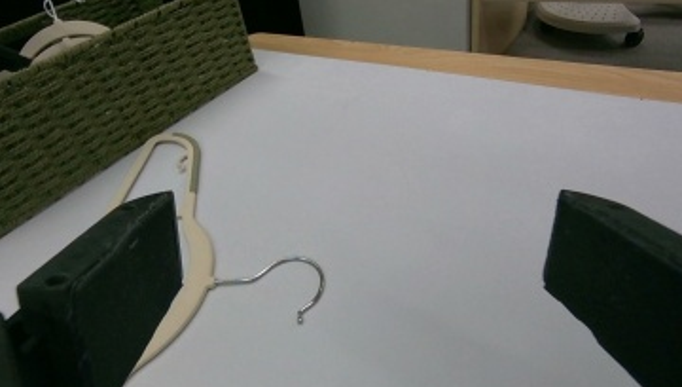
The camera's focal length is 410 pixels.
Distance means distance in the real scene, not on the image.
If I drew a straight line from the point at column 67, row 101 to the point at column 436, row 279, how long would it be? distance from the point at column 67, row 101 to the point at column 436, row 279 is roughly 0.369 m
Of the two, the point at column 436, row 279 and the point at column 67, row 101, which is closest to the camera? Of the point at column 436, row 279 and the point at column 67, row 101, the camera is closer to the point at column 436, row 279.
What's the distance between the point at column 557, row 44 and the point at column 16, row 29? The straight-line distance between the point at column 557, row 44 and the point at column 16, row 29 is 1.809 m.
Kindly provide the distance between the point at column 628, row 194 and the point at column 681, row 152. The real-world distance between the point at column 628, row 194 and the point at column 681, row 152 is approximately 0.061 m.
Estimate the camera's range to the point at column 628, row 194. Seen from the camera, the point at column 628, row 194 lies at a depth of 0.280 m.
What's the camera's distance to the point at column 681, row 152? The point at column 681, row 152 lies at roughly 0.300 m from the camera.
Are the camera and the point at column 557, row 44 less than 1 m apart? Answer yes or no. No.
